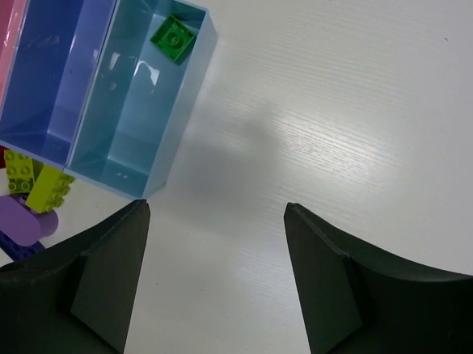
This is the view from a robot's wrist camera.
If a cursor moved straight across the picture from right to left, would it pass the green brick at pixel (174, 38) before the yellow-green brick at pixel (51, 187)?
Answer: Yes
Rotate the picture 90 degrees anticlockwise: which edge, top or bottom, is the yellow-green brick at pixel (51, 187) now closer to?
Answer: Bottom
